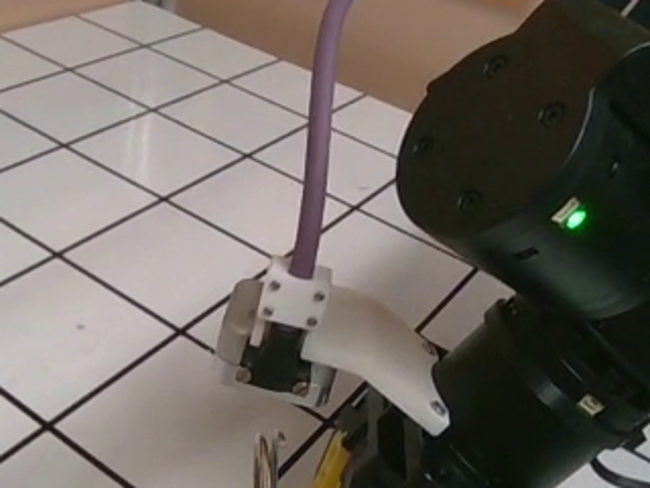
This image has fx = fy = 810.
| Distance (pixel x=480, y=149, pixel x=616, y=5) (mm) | 572 |
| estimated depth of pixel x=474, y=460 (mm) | 258 |
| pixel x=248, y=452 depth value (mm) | 386 |
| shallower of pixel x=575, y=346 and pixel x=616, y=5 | pixel x=575, y=346 |
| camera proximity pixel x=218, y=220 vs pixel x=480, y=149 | pixel x=480, y=149 |
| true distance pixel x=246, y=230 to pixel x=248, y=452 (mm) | 195 |
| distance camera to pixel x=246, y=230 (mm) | 546 |
